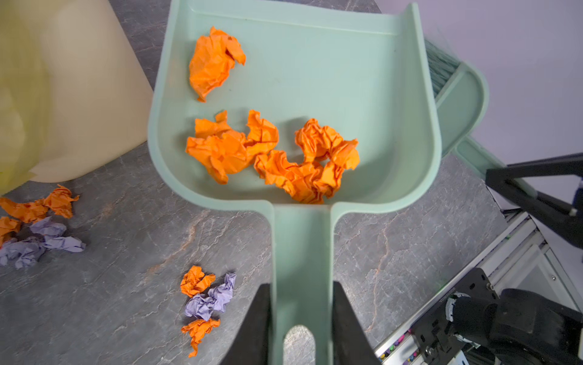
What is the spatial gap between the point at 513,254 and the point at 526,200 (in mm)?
387

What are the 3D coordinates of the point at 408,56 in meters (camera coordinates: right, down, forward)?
(0.071, -0.071, 0.128)

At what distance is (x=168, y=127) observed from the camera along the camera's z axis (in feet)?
0.333

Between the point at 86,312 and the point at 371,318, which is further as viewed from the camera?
the point at 371,318

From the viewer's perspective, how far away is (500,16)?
40.8 centimetres

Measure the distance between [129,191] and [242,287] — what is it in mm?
208

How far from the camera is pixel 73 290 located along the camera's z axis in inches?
9.93

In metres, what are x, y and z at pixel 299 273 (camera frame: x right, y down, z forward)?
(0.002, 0.035, 0.083)

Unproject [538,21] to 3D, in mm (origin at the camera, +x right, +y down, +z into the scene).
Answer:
(448, -271, 377)

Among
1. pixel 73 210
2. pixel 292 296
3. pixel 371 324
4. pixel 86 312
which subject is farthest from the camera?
pixel 371 324

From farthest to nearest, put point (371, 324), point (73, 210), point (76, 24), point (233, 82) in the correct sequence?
point (371, 324), point (73, 210), point (76, 24), point (233, 82)

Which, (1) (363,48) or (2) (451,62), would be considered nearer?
(1) (363,48)

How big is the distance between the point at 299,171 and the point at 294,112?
0.040m

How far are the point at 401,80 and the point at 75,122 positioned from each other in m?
0.301

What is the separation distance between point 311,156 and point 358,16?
9.7 centimetres

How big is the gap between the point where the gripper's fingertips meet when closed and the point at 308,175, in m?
0.056

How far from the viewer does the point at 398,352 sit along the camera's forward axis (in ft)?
1.084

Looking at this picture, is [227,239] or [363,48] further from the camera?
[227,239]

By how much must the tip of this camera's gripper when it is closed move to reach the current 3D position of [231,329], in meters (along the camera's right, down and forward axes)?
(-0.087, 0.141, 0.186)

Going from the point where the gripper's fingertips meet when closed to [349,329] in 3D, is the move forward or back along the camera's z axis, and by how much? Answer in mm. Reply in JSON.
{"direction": "back", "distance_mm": 28}

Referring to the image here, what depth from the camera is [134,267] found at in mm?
273

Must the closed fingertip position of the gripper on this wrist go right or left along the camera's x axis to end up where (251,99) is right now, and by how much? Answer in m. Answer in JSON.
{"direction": "left", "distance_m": 0.026}

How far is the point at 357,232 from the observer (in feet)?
1.198

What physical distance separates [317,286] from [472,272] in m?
0.477

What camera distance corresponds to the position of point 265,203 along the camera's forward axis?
0.086 meters

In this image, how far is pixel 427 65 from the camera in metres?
0.117

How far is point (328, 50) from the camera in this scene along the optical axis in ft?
0.441
